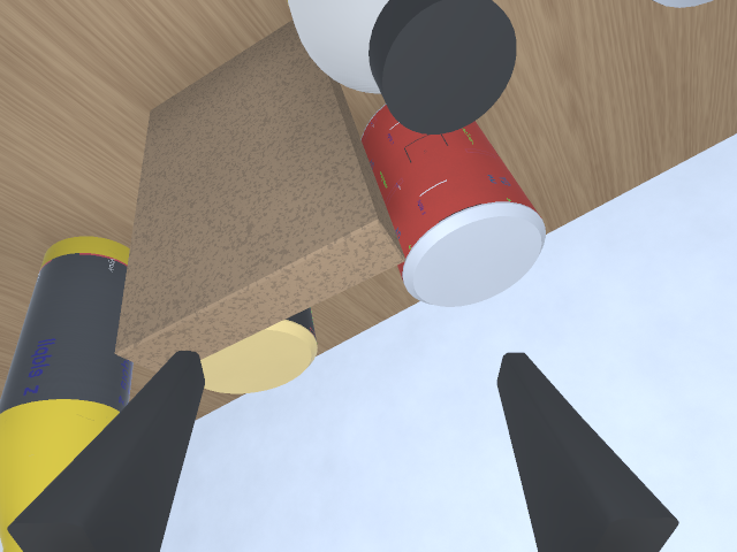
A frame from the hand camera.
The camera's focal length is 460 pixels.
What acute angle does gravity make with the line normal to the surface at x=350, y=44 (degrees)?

~62 degrees

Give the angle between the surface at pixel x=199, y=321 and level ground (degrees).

~1 degree

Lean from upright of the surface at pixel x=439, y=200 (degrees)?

~0 degrees

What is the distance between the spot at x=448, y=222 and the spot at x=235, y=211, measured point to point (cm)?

~9.2 cm

